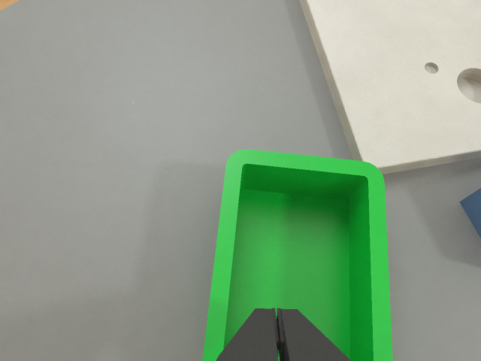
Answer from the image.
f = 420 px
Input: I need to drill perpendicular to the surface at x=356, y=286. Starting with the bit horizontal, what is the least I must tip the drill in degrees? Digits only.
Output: 0
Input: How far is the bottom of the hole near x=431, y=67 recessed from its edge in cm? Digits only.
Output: 0.3
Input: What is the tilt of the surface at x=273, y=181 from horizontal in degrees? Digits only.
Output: 90
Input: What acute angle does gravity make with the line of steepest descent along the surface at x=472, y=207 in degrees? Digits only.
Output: 0
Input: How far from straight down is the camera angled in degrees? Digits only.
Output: 23
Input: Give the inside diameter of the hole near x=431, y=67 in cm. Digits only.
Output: 0.8
